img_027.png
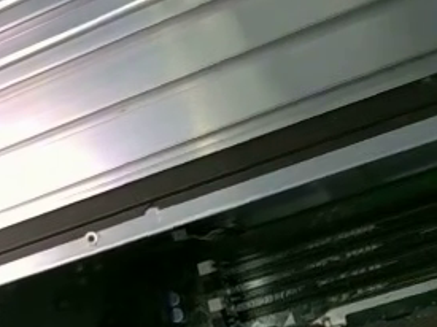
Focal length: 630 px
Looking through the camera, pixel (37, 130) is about forty-two centimetres away.
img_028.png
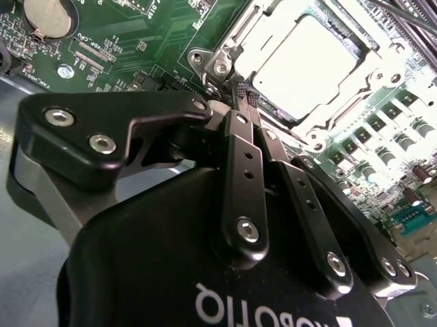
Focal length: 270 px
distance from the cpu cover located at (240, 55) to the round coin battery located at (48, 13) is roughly nine centimetres
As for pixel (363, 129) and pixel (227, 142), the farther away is pixel (363, 129).
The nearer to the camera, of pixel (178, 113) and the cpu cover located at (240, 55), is pixel (178, 113).
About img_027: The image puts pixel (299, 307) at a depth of thirty-three centimetres.
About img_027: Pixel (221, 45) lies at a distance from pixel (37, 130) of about thirteen centimetres.
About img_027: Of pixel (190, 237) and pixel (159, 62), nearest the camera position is pixel (190, 237).
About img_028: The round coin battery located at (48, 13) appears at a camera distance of twelve centimetres.
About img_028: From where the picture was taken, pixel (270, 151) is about twelve centimetres away.
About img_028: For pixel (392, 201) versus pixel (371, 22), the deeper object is pixel (392, 201).
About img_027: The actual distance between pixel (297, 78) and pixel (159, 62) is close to nine centimetres.
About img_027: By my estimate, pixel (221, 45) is thirty-eight centimetres from the camera.
